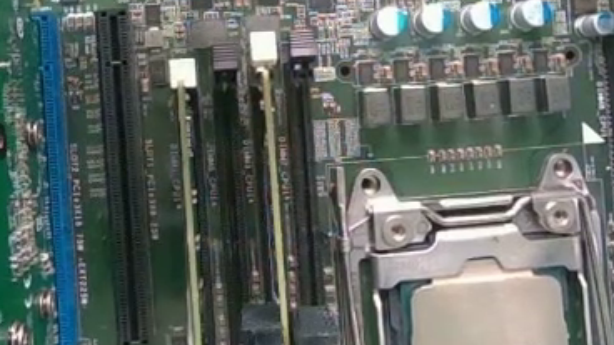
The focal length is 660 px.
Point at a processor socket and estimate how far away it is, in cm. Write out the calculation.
Pixel: (484, 290)
Endpoints: (412, 334), (568, 334)
Apparent span = 568 − 412 = 156 px
Real span ≈ 4.4 cm
Depth = focal length × real span ÷ apparent span = 660 × 4.4 ÷ 156 = 18.6 cm
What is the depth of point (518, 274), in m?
0.182
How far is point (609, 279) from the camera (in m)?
0.190
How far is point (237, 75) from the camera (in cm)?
18.0
